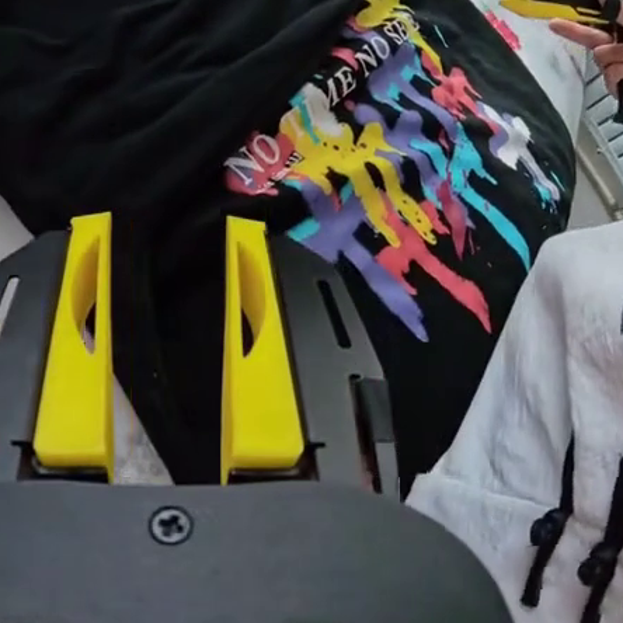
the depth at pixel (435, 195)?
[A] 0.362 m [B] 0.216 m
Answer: A
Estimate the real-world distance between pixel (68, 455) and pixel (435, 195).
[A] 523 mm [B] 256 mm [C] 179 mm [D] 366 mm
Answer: D
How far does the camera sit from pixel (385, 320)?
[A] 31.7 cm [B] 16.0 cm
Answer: A
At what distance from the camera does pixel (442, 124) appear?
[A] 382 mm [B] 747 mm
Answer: A
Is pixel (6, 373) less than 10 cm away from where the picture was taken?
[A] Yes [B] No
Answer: A
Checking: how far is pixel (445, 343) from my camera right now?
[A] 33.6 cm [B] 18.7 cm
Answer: A
